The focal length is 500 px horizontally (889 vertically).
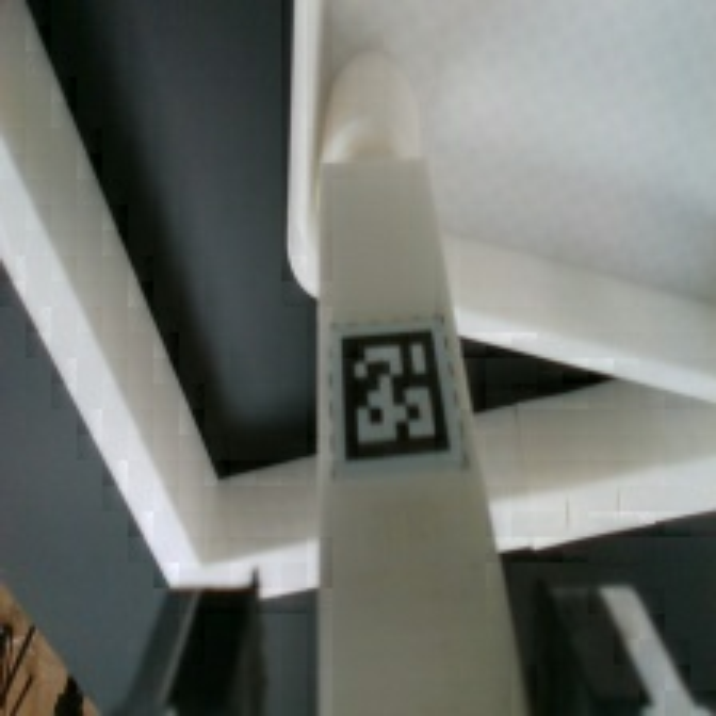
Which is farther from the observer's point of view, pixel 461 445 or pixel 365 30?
pixel 365 30

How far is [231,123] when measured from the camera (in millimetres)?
185

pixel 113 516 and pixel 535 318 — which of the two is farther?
pixel 113 516

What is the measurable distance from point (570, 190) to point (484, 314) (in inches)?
1.68

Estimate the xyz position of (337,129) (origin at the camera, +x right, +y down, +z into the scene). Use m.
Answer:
(-0.008, -0.037, 0.148)

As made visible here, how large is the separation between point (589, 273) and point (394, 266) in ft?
0.36

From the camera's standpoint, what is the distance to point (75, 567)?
30.6cm

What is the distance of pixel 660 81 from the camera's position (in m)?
0.17

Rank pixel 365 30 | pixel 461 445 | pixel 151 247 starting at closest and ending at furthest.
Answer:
pixel 461 445 → pixel 365 30 → pixel 151 247

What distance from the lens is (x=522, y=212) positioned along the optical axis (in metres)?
0.19

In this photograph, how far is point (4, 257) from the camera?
17.5 cm

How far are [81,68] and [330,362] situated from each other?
13.4 cm

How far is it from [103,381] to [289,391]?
7.8cm

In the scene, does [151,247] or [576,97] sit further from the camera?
[151,247]

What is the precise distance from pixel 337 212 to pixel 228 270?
0.10 m

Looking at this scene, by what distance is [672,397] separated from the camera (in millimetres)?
213

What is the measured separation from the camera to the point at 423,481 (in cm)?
7.9

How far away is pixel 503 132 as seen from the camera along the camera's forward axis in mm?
176

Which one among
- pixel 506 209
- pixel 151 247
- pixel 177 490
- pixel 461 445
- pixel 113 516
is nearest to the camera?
pixel 461 445

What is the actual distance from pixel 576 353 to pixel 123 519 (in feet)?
0.79

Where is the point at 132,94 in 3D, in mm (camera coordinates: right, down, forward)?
(-83, -52, 183)

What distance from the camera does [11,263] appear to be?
0.577ft

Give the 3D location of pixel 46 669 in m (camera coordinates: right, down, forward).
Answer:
(-0.909, 0.513, 1.450)
